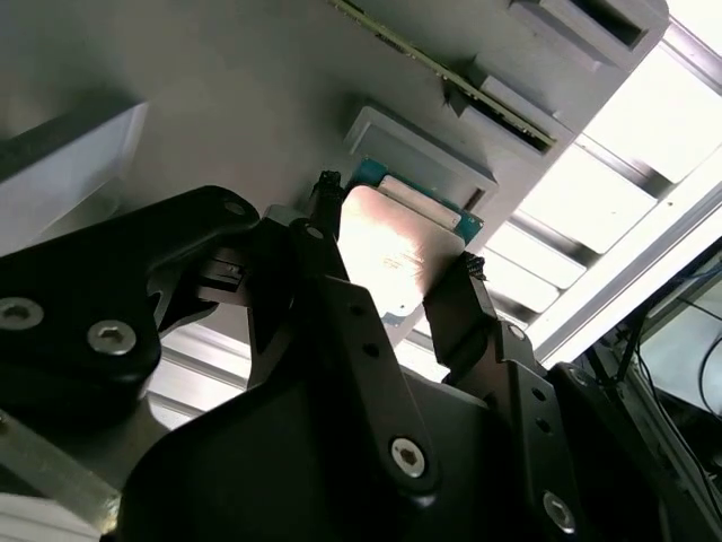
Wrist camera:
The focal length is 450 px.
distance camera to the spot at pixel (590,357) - 106.1 centimeters
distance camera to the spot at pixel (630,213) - 18.7 centimeters
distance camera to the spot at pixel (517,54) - 14.8 centimeters
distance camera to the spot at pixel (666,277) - 20.4 centimeters
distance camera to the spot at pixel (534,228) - 19.4 centimeters
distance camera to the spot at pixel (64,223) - 19.0 centimeters
